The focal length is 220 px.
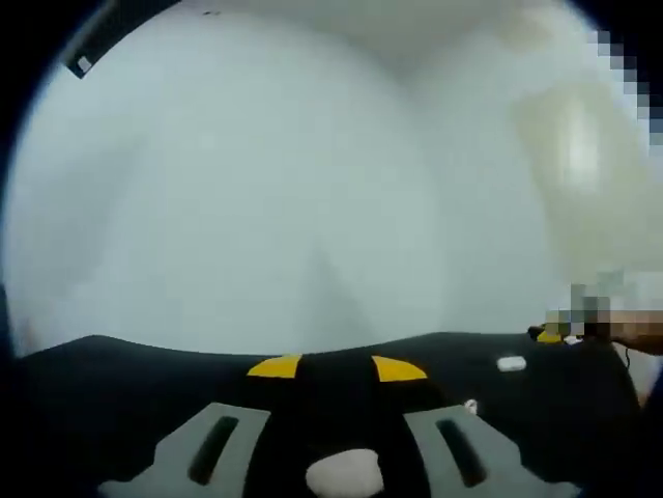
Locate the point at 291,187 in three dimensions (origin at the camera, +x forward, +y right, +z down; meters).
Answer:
(0.587, -0.130, -0.190)

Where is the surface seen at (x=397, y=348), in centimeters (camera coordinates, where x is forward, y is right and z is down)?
(58.6, 17.3, 27.2)

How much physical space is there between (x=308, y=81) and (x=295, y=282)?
0.772 meters

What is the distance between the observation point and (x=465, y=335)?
65.5cm

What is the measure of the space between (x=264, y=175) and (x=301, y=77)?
50.8 cm

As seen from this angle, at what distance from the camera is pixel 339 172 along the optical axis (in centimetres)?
67.3

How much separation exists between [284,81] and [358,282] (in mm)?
781

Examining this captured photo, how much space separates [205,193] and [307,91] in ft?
1.792

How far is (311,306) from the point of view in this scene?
0.570 metres

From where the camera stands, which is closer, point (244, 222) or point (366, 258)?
point (244, 222)

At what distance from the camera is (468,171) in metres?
0.756

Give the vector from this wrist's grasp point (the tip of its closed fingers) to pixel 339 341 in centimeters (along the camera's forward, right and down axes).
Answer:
(47.1, 0.6, 19.8)

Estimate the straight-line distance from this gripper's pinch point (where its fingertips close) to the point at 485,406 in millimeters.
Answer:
239

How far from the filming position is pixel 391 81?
3.084 ft

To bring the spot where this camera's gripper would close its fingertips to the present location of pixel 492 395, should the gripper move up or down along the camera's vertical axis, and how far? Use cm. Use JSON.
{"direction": "down", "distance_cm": 14.3}

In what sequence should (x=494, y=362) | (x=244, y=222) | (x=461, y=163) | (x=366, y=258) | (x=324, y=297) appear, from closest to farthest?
(x=494, y=362) → (x=244, y=222) → (x=324, y=297) → (x=366, y=258) → (x=461, y=163)

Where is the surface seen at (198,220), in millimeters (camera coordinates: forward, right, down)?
(452, -340, -84)

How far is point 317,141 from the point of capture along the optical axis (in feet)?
2.130

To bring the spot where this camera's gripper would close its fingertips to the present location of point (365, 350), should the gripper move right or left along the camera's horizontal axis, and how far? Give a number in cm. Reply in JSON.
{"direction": "right", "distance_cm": 7.8}

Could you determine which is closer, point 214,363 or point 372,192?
point 214,363

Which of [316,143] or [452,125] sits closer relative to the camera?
[316,143]

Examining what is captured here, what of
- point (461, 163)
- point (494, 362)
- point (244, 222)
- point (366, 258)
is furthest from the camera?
point (461, 163)

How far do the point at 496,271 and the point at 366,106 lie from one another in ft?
2.803

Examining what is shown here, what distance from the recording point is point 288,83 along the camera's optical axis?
0.623 m

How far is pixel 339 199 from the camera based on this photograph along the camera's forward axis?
0.659 m

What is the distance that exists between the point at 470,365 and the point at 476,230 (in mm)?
574

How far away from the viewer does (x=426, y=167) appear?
3.009 ft
